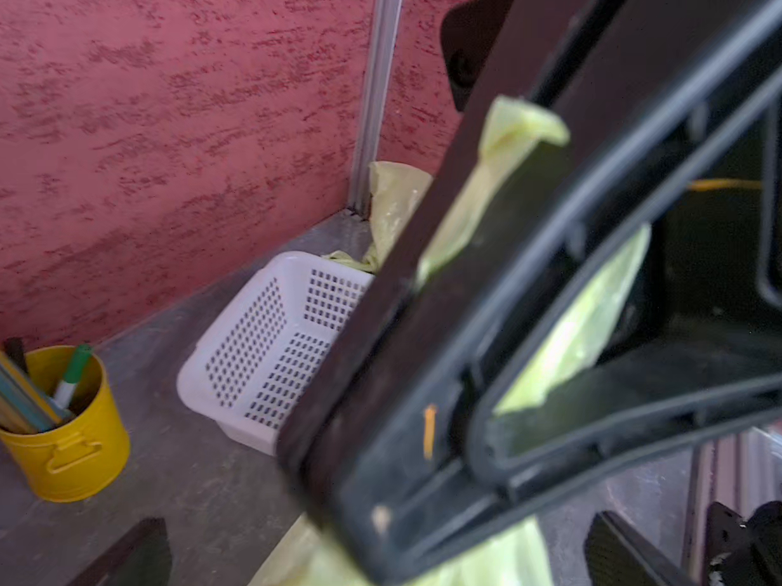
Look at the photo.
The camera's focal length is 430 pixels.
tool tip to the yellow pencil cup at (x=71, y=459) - 0.413 m
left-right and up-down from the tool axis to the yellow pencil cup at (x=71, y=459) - left by 0.278 m, then down by 0.213 m
